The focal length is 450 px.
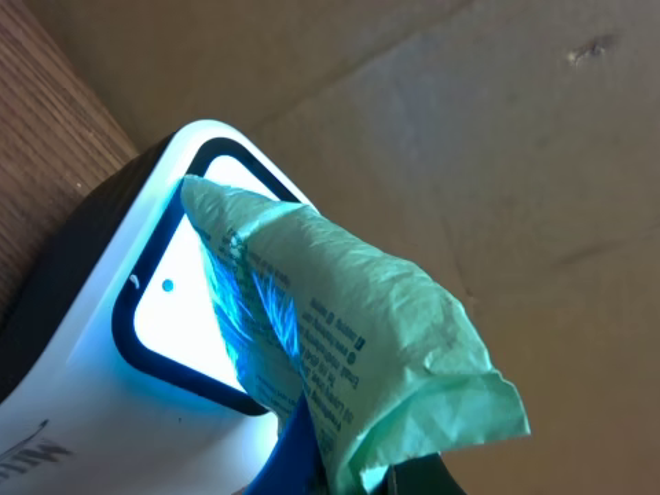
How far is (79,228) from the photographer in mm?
164

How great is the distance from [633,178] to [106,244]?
9.14 inches

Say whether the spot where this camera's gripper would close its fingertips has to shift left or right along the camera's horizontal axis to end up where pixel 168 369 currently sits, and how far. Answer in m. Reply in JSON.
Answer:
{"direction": "left", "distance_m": 0.055}

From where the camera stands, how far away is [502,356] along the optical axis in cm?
27.4

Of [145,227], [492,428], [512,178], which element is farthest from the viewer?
[512,178]

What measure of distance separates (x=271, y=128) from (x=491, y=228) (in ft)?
0.439

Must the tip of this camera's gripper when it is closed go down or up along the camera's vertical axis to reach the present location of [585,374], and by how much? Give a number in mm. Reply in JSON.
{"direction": "down", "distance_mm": 45}

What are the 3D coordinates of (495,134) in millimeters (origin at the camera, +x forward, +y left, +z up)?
(219, -84, 58)

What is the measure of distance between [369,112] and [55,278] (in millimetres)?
158

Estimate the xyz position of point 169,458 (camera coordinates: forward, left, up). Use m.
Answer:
(0.141, 0.048, -0.065)

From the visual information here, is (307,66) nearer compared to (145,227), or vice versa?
(145,227)

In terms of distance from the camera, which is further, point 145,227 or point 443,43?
point 443,43

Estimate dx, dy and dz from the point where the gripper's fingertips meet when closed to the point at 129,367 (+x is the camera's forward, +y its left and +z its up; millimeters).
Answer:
(31, 62, 2)

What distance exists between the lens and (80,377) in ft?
0.384

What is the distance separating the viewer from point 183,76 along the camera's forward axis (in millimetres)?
248

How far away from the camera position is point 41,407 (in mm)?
114

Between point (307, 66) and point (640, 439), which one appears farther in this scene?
point (640, 439)

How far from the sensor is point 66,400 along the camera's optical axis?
0.117m

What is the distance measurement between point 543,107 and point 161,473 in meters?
0.219

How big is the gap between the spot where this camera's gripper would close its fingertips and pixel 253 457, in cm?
8.2

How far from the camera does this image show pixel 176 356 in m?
0.136

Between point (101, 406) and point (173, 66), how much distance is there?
18.8 centimetres

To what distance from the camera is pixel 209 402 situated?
0.142 meters

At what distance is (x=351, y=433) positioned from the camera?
6.6cm

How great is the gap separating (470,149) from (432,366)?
18.3 cm

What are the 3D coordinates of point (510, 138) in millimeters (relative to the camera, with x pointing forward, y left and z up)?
(218, -92, 56)

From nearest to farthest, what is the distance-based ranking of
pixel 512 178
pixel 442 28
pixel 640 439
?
1. pixel 442 28
2. pixel 512 178
3. pixel 640 439
